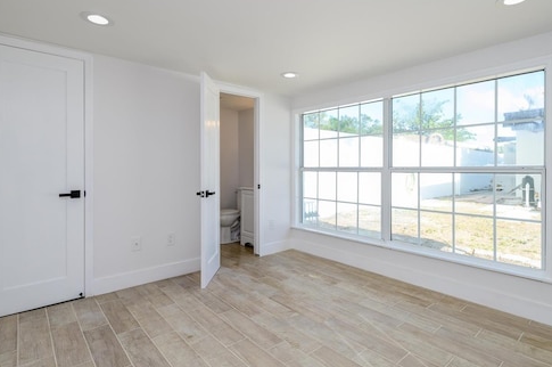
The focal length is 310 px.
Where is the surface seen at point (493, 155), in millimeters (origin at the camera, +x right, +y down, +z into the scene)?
(1966, -254, 2637)

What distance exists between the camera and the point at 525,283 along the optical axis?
240cm

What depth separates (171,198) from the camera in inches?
138

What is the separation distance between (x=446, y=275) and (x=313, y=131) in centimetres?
249

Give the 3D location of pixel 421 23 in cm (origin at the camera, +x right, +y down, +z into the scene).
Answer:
(107, -117, 214)

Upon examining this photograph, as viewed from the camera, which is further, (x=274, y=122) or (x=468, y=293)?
(x=274, y=122)

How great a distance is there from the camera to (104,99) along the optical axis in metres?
3.04

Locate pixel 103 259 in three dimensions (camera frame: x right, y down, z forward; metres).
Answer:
(-1.65, 0.72, 3.09)

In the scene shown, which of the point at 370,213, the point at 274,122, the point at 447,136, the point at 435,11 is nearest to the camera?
the point at 435,11

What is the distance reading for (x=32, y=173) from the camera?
2.73 metres

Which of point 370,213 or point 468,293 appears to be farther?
point 370,213

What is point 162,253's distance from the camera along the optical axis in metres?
3.46

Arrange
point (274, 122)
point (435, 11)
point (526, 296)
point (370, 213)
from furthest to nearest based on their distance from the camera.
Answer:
point (274, 122) > point (370, 213) > point (526, 296) > point (435, 11)

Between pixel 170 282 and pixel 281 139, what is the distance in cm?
234

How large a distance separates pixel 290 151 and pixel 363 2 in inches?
110

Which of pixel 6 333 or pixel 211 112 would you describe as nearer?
pixel 6 333

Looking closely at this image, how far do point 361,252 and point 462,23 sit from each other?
255 cm

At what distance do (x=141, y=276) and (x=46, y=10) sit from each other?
2.43 metres

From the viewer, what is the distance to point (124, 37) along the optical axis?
8.33 feet

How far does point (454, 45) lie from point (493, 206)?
147 centimetres

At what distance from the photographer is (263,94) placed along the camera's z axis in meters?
4.21

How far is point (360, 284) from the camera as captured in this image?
3172 millimetres

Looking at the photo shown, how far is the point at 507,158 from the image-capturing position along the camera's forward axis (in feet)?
8.38
